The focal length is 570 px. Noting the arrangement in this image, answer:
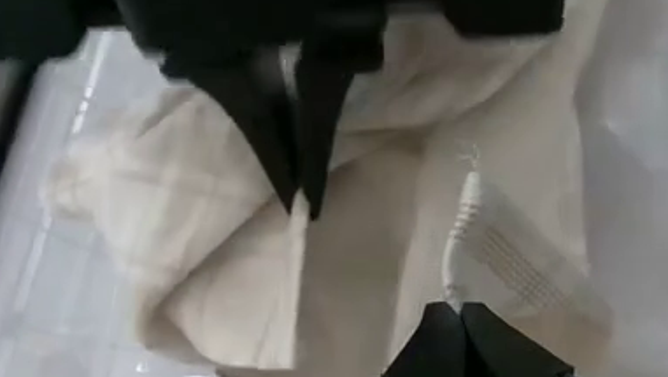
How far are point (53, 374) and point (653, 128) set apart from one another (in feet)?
1.277

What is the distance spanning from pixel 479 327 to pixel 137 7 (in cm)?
10.7

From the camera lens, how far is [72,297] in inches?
16.42

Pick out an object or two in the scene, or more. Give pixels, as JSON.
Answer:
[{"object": "small white tag", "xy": [454, 262]}]

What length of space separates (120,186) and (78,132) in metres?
0.276

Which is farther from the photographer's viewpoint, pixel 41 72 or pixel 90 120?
pixel 41 72

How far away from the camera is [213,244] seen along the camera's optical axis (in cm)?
25.1

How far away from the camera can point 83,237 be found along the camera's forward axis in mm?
443

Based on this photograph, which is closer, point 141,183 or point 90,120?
point 141,183

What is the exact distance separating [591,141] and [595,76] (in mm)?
32

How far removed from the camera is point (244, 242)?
0.257 m

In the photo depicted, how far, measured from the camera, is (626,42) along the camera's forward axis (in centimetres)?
24.2

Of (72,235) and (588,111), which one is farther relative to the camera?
(72,235)

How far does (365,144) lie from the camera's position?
0.269m

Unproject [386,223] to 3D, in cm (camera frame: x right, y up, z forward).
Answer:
(2.5, -1.6, 26.2)

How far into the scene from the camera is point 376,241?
259 millimetres

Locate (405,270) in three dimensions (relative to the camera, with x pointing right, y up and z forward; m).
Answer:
(0.033, -0.037, 0.254)

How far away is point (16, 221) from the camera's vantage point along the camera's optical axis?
20.55 inches
